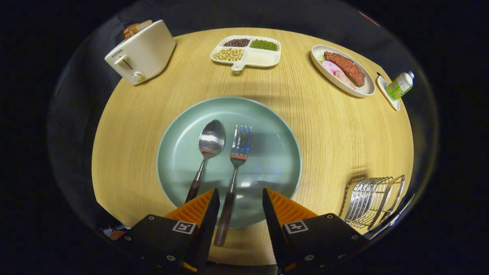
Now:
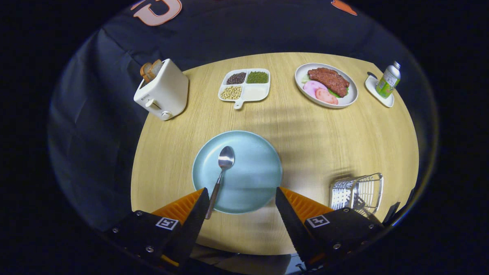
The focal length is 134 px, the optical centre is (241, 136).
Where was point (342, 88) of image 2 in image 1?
[360, 78]
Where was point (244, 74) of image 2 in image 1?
[248, 40]
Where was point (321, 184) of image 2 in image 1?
[338, 183]
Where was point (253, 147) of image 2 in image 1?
[257, 123]
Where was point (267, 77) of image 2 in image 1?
[277, 47]
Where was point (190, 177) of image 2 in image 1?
[154, 164]
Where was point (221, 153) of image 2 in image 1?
[205, 130]
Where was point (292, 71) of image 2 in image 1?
[306, 48]
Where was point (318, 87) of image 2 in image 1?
[336, 69]
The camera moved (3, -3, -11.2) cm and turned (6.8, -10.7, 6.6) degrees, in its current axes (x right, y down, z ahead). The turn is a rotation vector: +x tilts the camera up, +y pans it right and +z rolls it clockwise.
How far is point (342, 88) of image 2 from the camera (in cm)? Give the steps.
Match in image 1: (360, 78)
Lens distortion: too large to triangulate
Depth ~ 27.6 cm
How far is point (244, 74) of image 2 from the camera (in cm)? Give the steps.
Match in image 1: (248, 40)
Lens distortion: too large to triangulate
Depth ~ 42.2 cm
